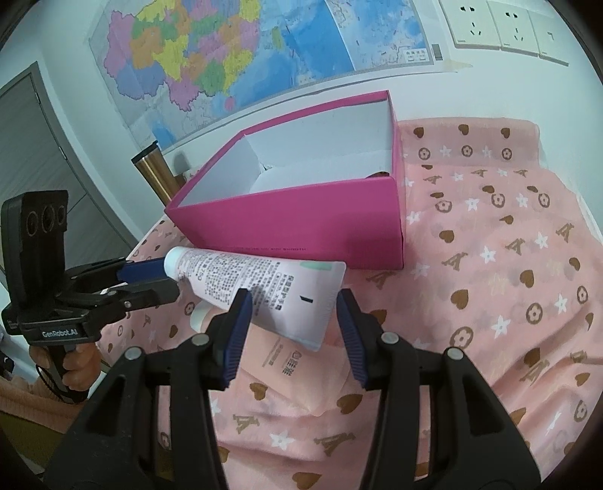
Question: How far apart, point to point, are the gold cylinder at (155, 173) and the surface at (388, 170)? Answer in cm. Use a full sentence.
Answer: The estimated distance from the surface at (388, 170) to the gold cylinder at (155, 173) is 53.0 centimeters.

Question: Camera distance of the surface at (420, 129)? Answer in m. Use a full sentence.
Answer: The depth of the surface at (420, 129) is 0.296 meters.

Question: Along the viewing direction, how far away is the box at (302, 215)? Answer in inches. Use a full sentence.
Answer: From where the picture was taken, the box at (302, 215) is about 7.6 inches away.

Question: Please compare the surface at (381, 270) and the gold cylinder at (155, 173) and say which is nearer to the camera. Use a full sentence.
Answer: For the surface at (381, 270) versus the gold cylinder at (155, 173), closer to the camera is the surface at (381, 270).

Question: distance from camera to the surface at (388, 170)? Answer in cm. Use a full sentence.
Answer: From where the picture was taken, the surface at (388, 170) is about 30.6 centimeters away.

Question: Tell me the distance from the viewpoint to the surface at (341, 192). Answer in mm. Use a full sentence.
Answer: Relative to the camera, the surface at (341, 192) sits at a depth of 161 millimeters.

